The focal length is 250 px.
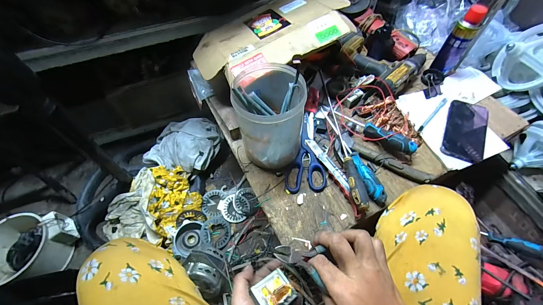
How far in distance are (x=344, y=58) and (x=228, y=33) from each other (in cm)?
30.7

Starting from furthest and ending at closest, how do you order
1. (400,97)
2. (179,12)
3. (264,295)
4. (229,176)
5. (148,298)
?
(229,176)
(179,12)
(400,97)
(148,298)
(264,295)

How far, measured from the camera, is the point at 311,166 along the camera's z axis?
536mm

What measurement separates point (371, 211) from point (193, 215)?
0.54m

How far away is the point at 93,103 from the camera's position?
749mm

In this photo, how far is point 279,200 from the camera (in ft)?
1.67

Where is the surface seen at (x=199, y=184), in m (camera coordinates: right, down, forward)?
(-0.257, 0.112, 0.876)

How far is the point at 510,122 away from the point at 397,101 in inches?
10.07

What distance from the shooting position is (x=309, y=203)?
0.50m

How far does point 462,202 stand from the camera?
0.39m

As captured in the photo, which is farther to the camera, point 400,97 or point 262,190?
point 400,97

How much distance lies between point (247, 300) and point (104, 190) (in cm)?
79.2

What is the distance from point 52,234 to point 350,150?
0.85 meters

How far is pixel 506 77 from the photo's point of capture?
686 millimetres

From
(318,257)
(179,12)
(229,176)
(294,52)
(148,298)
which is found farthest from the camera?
(229,176)

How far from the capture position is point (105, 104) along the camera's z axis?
782mm

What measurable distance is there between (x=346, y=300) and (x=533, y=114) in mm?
776

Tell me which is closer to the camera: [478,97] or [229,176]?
[478,97]

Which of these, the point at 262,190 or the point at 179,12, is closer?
the point at 262,190

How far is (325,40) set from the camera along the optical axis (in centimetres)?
51.3

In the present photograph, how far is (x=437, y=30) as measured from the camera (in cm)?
78.2

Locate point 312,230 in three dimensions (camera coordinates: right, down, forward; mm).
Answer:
(78, 150, 474)

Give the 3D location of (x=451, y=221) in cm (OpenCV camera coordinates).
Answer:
(27.2, 10.4, 37.2)
